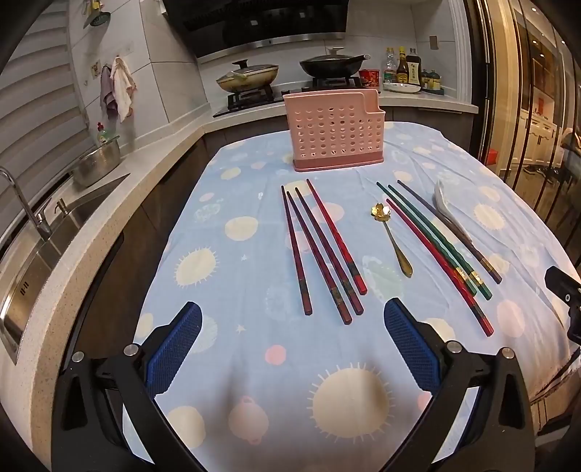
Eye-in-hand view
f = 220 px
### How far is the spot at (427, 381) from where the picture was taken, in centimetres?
5.9 cm.

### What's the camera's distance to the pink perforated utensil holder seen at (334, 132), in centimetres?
Close to 36.3 cm.

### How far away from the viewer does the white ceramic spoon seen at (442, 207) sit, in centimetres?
Estimated at 26.9 cm.

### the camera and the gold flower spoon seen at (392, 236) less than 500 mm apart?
yes

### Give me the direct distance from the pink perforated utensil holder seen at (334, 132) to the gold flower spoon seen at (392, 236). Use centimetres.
21.8 cm

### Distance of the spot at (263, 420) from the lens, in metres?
The camera is 0.131 m from the spot at (263, 420).

